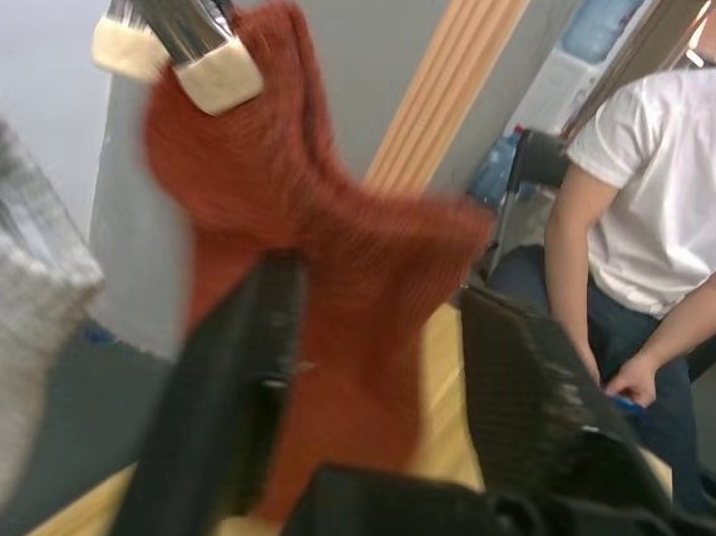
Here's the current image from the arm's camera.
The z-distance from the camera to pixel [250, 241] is 9 centimeters.
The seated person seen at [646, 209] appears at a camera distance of 87 centimeters.
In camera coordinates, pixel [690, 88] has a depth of 84 centimeters.
